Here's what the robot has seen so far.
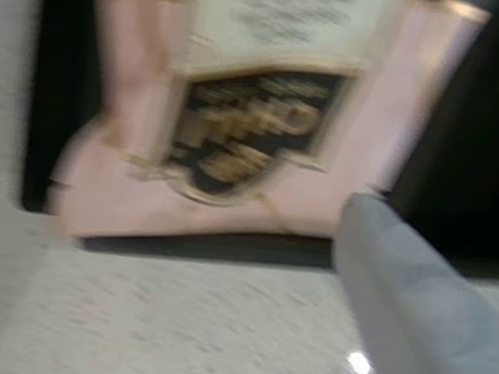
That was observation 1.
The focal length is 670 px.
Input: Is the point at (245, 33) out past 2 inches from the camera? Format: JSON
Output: {"estimate": true}
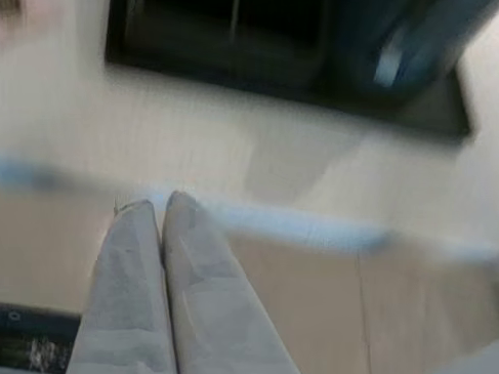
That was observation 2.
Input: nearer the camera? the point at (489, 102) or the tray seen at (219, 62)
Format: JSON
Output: {"estimate": "tray seen at (219, 62)"}
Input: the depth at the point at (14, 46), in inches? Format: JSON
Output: {"estimate_in": 21}
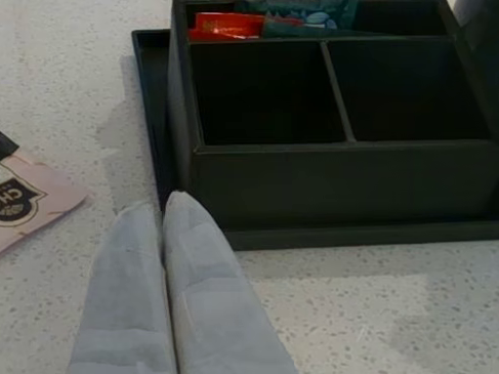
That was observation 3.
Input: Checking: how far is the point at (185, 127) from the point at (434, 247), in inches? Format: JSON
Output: {"estimate_in": 6}
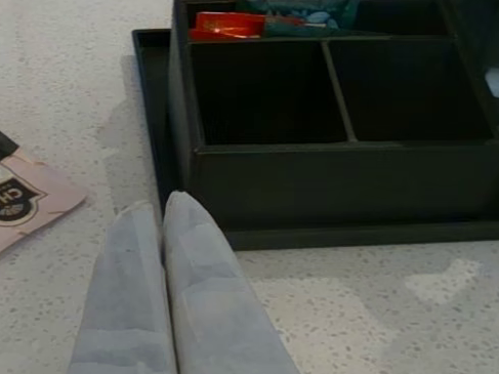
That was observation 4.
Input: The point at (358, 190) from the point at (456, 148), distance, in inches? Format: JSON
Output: {"estimate_in": 2}
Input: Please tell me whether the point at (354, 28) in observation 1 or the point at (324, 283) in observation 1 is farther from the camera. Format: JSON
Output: {"estimate": "point at (324, 283) in observation 1"}
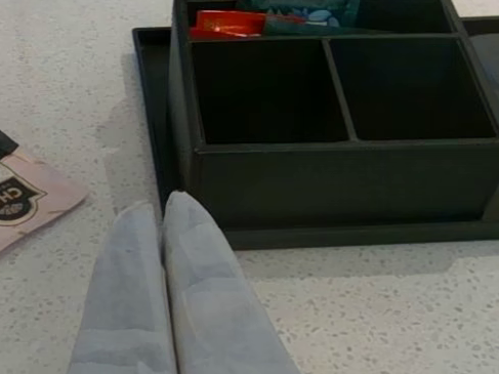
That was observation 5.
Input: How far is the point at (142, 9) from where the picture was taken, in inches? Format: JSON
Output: {"estimate_in": 22}
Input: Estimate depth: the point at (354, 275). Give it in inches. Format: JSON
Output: {"estimate_in": 14}
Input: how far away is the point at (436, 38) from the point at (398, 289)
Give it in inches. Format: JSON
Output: {"estimate_in": 5}
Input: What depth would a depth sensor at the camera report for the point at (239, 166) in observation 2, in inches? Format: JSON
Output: {"estimate_in": 22}
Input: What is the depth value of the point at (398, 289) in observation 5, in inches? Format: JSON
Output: {"estimate_in": 14}
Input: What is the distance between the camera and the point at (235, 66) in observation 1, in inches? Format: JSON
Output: {"estimate_in": 6}
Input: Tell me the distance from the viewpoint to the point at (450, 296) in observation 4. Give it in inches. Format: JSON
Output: {"estimate_in": 14}
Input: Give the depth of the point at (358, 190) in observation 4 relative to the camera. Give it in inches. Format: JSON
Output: {"estimate_in": 13}
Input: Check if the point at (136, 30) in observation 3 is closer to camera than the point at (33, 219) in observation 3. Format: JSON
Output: {"estimate": false}
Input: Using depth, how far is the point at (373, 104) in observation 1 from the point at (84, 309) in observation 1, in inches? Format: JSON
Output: {"estimate_in": 5}
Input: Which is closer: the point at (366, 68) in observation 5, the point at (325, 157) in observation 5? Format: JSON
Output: {"estimate": "point at (325, 157) in observation 5"}
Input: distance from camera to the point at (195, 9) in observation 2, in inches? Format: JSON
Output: {"estimate_in": 23}
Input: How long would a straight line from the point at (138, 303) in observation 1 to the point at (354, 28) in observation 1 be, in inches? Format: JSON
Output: {"estimate_in": 6}
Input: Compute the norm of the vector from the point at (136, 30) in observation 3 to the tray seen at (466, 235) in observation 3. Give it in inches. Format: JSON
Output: {"estimate_in": 11}
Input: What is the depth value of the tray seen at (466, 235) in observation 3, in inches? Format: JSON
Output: {"estimate_in": 15}
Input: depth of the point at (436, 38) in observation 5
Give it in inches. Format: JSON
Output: {"estimate_in": 15}
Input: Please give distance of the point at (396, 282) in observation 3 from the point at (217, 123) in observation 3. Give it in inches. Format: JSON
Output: {"estimate_in": 5}
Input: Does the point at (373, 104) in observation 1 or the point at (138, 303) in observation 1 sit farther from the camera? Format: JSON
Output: {"estimate": "point at (138, 303) in observation 1"}
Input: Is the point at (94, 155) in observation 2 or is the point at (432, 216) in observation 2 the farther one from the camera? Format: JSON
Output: {"estimate": "point at (432, 216) in observation 2"}
